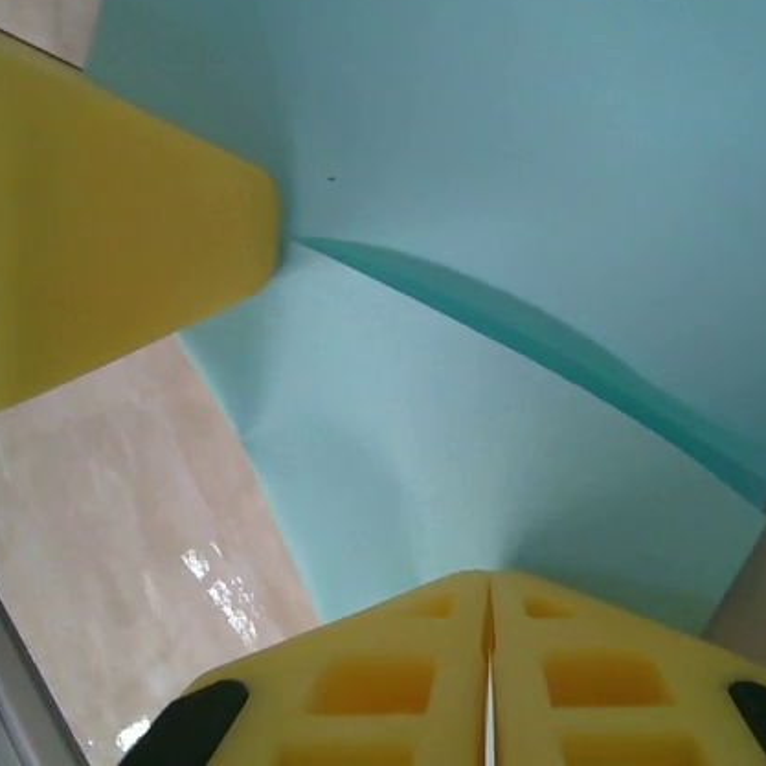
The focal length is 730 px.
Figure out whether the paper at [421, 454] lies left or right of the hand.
left
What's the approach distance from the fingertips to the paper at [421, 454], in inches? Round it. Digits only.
1
